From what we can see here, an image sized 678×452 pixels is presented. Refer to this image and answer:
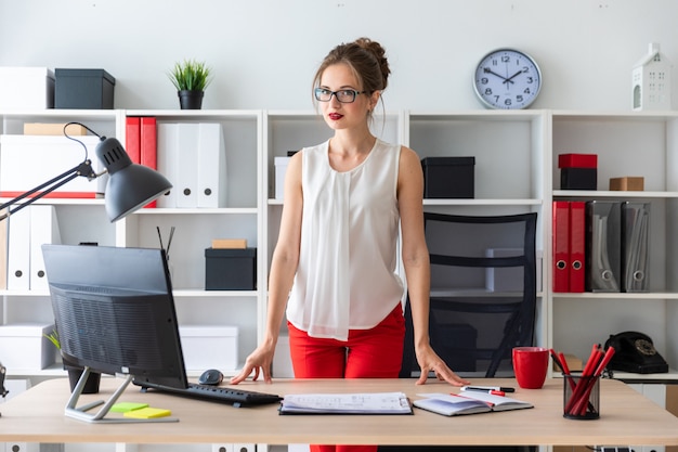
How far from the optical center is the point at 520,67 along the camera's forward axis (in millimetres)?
3631

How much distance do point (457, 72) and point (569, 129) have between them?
59 centimetres

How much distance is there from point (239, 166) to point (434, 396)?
7.05 feet

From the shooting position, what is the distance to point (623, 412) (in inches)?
66.8

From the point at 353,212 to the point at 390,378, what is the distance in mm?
459

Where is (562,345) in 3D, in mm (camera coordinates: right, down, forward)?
(1046, 557, 3723)

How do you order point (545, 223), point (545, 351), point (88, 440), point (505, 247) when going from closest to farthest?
1. point (88, 440)
2. point (545, 351)
3. point (505, 247)
4. point (545, 223)

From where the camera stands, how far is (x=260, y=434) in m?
1.52

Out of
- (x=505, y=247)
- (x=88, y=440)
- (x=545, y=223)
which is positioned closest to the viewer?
(x=88, y=440)

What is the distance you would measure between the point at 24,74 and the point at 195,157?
2.79 feet

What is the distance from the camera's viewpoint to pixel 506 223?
2.79 meters

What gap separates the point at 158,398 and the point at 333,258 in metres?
0.61

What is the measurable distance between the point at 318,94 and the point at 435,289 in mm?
1039

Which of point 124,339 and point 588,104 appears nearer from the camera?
point 124,339

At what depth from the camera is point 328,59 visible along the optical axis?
2.24 m

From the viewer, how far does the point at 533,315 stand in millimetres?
2646

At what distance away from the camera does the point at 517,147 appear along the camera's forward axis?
3.71 metres

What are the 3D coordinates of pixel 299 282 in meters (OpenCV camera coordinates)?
(-0.11, 0.16, 2.22)

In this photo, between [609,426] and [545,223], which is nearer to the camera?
[609,426]

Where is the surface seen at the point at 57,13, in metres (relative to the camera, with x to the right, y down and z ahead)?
(-1.32, -0.99, 3.73)

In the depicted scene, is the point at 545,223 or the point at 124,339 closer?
the point at 124,339

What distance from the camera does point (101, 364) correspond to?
5.68 feet

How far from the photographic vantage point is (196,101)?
352 cm
